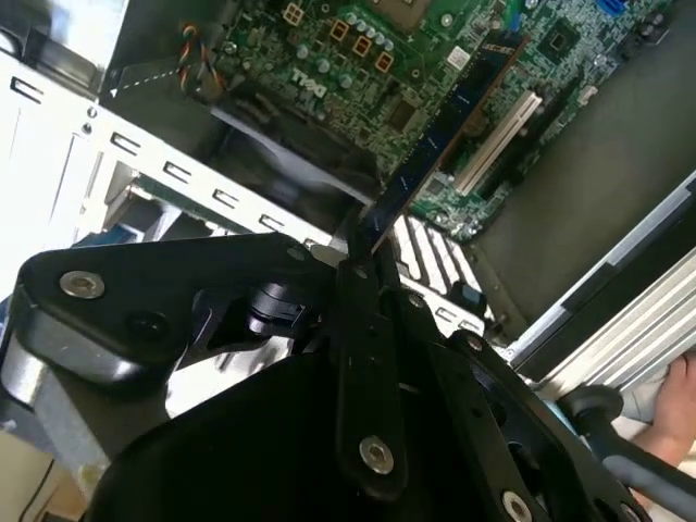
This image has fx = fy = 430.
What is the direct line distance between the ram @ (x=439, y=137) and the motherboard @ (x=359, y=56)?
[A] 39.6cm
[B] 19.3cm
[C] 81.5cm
[B]
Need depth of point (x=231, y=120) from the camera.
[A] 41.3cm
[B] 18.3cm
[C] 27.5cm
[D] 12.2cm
[B]
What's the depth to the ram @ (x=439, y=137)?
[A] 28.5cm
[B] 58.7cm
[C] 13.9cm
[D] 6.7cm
[C]
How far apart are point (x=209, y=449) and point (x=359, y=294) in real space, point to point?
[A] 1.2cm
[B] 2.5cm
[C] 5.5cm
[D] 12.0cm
[C]
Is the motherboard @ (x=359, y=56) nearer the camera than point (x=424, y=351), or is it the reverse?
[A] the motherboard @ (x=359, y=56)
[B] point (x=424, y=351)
[B]
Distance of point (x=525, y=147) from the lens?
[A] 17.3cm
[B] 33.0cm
[B]
